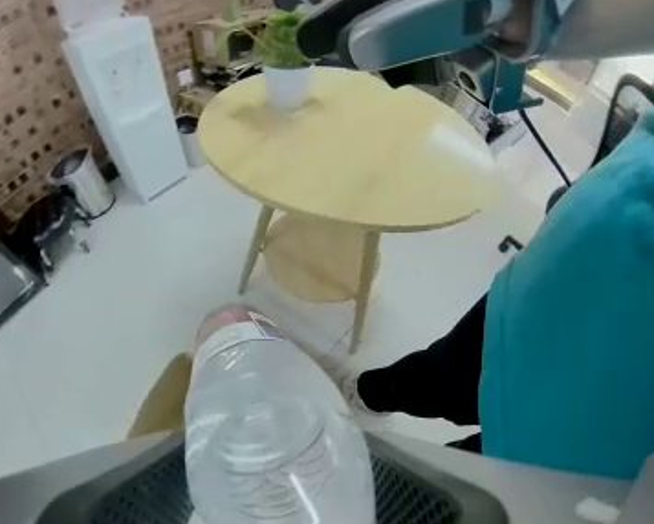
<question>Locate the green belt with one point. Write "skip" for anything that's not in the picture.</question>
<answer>skip</answer>
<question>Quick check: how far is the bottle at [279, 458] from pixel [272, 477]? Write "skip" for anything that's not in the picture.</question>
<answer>Best guess: 0.2 inches.</answer>
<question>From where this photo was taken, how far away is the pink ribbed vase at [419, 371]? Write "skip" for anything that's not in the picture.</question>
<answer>skip</answer>
